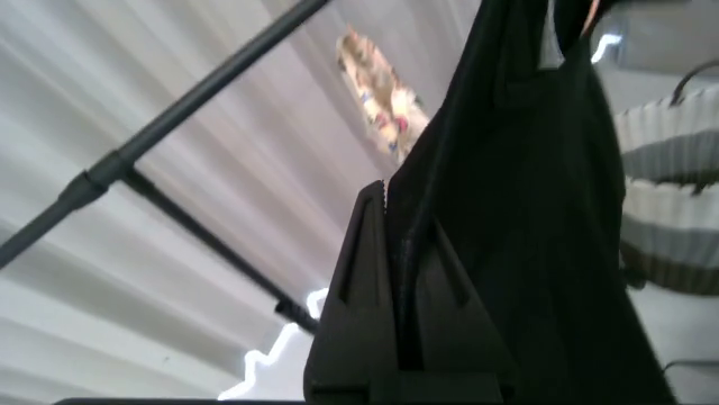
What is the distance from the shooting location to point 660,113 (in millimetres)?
900

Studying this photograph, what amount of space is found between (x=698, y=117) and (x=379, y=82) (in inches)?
33.95

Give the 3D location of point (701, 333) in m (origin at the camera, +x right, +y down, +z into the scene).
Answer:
(0.862, 0.324, 0.912)

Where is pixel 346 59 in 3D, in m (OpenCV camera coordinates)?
(-0.016, -0.227, 0.574)

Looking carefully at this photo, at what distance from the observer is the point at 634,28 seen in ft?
4.583

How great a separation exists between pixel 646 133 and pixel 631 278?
0.410m

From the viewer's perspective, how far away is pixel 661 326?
0.974 meters

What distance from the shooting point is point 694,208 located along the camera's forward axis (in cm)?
73.9

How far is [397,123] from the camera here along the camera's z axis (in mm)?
618

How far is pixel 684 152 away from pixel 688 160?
29 mm

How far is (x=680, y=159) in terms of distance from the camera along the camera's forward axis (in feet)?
3.196

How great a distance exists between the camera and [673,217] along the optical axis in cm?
78.9

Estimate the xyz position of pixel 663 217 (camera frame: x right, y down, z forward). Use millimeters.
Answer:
(678, 30, 804)

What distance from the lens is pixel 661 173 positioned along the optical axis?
1.007 m

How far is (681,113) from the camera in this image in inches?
35.19
